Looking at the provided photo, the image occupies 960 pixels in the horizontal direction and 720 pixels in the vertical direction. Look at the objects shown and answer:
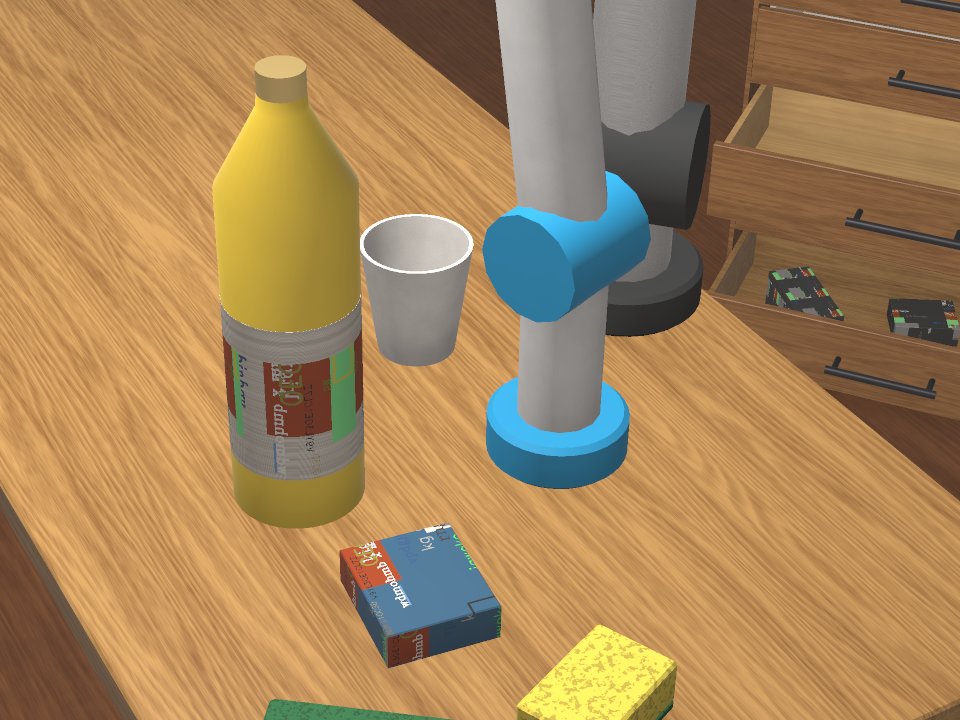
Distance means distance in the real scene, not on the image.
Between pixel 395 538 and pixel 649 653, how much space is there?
188mm

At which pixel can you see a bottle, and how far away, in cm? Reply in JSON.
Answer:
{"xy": [291, 309], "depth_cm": 115.9}

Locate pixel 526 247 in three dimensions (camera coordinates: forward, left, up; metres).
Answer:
(1.204, -0.029, 0.070)

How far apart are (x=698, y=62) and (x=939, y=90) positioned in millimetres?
973

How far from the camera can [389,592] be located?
116.9 cm

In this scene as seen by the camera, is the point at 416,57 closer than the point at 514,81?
No

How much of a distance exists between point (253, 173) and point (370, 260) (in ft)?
0.81

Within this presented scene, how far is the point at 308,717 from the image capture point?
3.497ft

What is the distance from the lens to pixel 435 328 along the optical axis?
138.9cm

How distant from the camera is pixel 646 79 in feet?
4.46

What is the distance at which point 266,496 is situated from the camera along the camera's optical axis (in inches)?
49.06

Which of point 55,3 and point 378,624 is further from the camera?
point 55,3

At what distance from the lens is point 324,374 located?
3.917ft

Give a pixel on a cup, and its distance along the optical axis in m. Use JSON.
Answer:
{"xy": [416, 298], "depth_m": 1.365}

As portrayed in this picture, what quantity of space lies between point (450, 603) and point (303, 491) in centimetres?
13.9

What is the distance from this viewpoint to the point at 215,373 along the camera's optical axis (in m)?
1.40

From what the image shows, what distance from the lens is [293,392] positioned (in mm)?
1194

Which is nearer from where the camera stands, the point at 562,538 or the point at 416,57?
the point at 562,538

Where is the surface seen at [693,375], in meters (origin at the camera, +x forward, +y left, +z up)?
(1.407, -0.156, -0.011)
